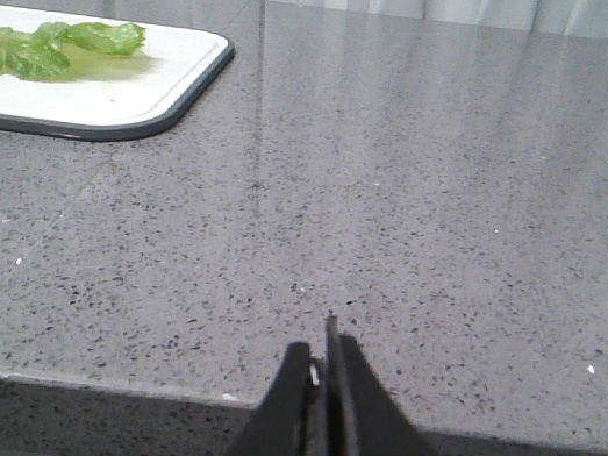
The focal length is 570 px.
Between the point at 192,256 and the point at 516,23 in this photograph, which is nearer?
the point at 192,256

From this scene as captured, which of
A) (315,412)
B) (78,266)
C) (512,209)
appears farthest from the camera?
(512,209)

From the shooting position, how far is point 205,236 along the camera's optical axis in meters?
0.264

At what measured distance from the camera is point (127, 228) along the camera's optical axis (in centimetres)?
26.3

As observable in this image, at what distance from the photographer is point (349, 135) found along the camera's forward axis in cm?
38.0

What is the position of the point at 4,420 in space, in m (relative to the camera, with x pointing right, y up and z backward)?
(-0.098, -0.063, -0.190)

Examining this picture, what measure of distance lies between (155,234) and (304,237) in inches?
2.68

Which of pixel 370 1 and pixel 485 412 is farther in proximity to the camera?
pixel 370 1

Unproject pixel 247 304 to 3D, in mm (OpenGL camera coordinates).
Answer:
(-22, -30, -226)

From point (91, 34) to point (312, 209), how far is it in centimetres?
24.0

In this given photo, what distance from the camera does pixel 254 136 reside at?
1.196ft

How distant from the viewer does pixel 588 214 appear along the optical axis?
0.315 meters

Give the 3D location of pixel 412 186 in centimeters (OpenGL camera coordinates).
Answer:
(6.1, 2.3, -32.4)

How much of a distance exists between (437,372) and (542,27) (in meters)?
0.639

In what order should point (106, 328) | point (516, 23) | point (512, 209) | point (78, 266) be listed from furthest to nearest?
point (516, 23), point (512, 209), point (78, 266), point (106, 328)

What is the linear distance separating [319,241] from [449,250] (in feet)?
0.204

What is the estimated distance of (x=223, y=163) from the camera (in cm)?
32.9

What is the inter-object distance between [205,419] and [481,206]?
19.4cm

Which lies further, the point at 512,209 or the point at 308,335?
the point at 512,209

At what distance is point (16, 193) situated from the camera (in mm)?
280

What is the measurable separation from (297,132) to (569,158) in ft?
0.594

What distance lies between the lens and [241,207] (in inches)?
11.32

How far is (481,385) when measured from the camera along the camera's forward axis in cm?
20.0
